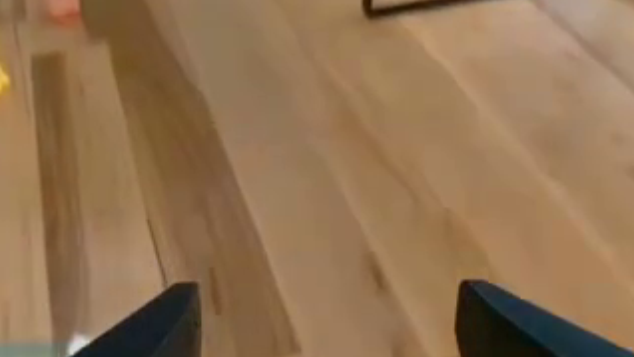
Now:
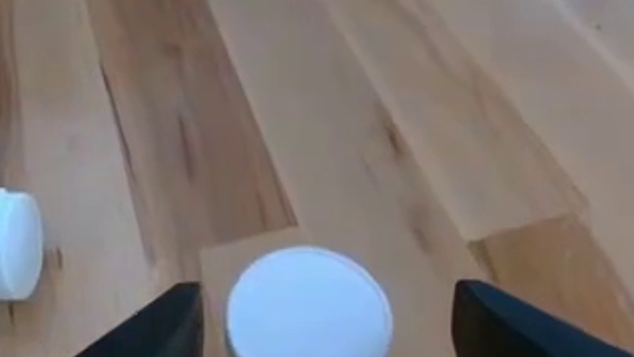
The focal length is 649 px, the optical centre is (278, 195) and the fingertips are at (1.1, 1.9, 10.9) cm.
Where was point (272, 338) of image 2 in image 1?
out of view
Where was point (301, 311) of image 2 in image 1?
out of view
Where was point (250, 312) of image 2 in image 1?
out of view
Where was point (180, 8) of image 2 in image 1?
[208, 168]
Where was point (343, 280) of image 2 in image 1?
out of view
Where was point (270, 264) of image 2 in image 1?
out of view
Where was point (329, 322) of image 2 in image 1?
out of view
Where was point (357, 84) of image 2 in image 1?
[350, 230]
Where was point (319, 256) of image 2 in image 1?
out of view
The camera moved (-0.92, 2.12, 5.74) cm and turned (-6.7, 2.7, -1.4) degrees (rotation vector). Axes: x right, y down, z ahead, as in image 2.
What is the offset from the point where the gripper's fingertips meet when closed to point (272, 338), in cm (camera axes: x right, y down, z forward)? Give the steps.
Match in image 1: out of view, so can't triangulate
Depth by eye ≈ 9.6 cm
Right of the camera = (x - centre x) * depth / focal length = (272 - 278) * 9.6 / 649 = -0.1 cm
Down from the camera = (y - centre y) * depth / focal length = (338 - 195) * 9.6 / 649 = 2.1 cm
From the fingertips = (right, down, depth) - fingertips = (-0.1, 2.1, 9.6) - (1.1, 1.9, 10.9) = (-1.2, 0.2, -1.3) cm
If I closed now, would that point be between the fingertips? yes
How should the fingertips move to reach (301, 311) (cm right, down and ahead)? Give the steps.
Match in image 1: out of view, so can't triangulate
Depth by eye ≈ 9.8 cm
Right of the camera = (x - centre x) * depth / focal length = (301 - 278) * 9.8 / 649 = 0.3 cm
Down from the camera = (y - centre y) * depth / focal length = (311 - 195) * 9.8 / 649 = 1.8 cm
From the fingertips = (right, down, depth) - fingertips = (0.3, 1.8, 9.8) - (1.1, 1.9, 10.9) = (-0.8, -0.1, -1.1) cm
If I closed now, would that point be between the fingertips? yes
